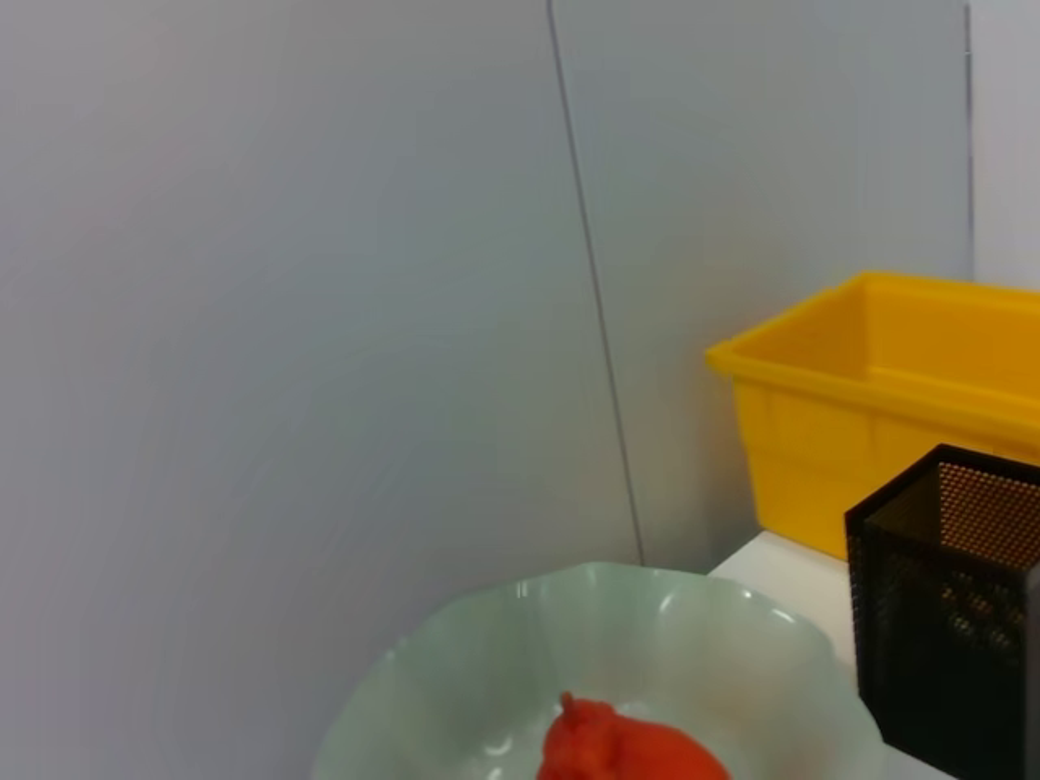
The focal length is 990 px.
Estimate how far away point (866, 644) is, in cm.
40.5
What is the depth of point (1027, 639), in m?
0.346
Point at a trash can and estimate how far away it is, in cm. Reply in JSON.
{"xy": [878, 392], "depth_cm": 46.0}
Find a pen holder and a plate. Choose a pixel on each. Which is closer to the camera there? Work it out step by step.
Pen holder: at (951, 602), depth ~ 36.4 cm
Plate: at (488, 668), depth ~ 46.2 cm
Comparison: 36.4 < 46.2
Closer to the camera: pen holder
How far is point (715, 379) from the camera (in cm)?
59.1
